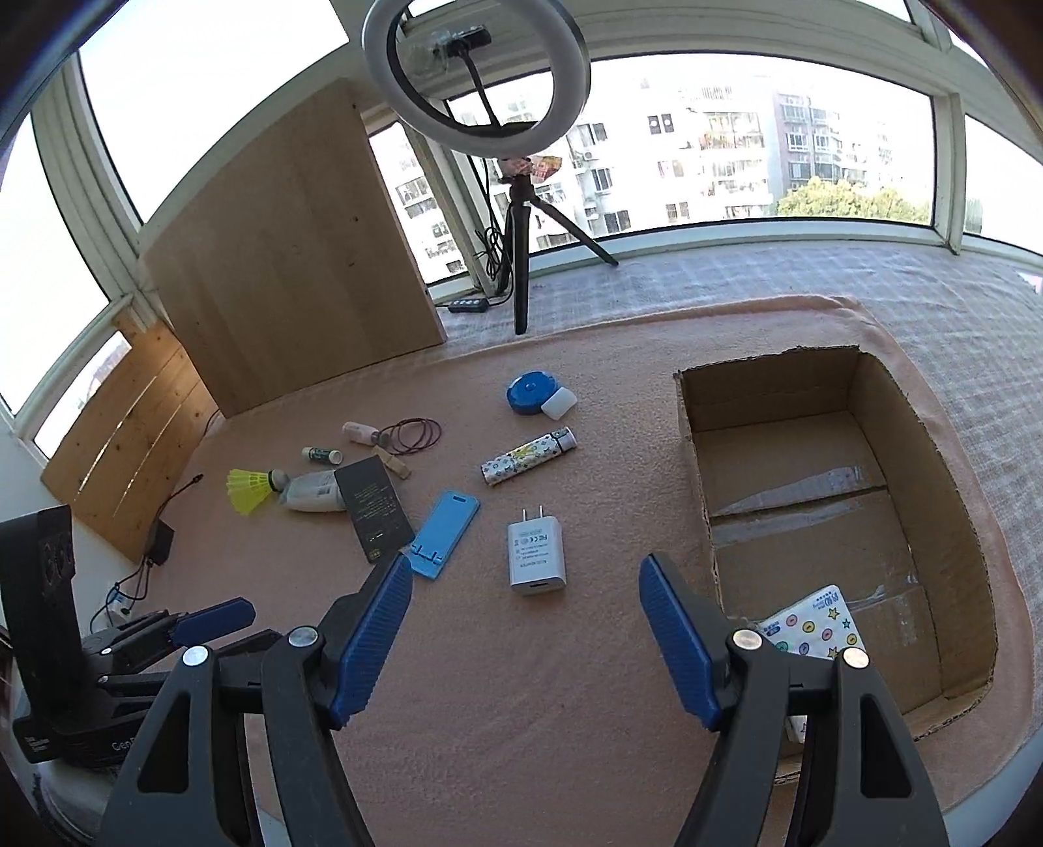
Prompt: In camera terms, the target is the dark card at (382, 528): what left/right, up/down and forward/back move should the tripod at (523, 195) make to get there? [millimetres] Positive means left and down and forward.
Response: 123, 378, -85

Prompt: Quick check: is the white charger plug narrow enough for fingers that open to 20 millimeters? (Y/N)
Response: N

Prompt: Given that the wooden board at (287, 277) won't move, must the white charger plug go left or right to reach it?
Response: left

